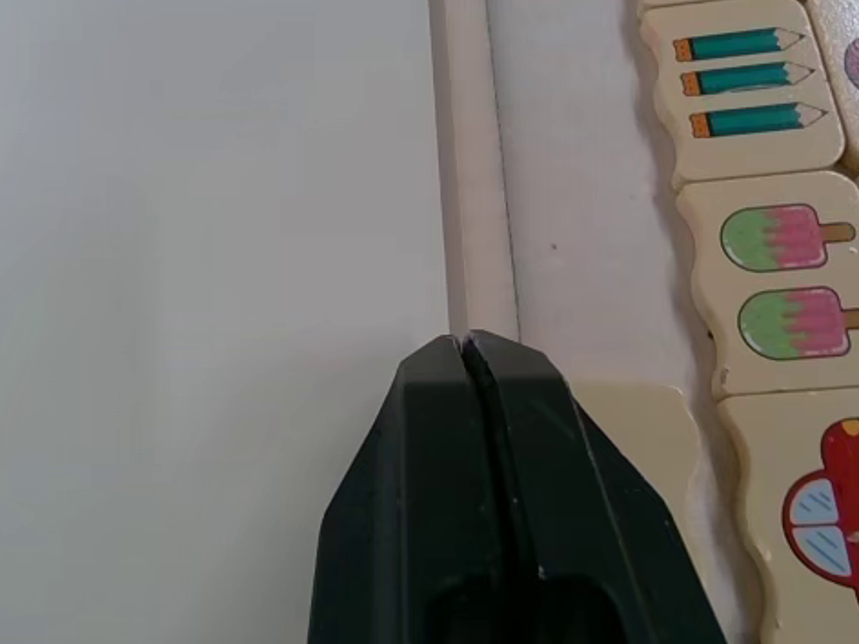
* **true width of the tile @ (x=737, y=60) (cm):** 2.9
